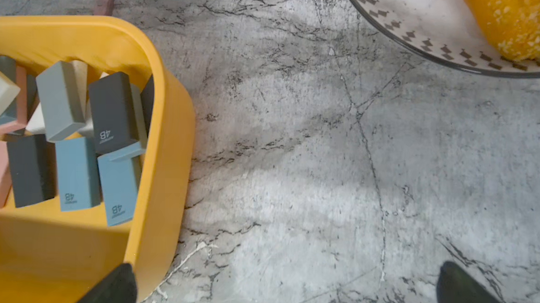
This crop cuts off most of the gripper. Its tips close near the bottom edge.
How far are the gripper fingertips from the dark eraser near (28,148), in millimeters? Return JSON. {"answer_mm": 221}
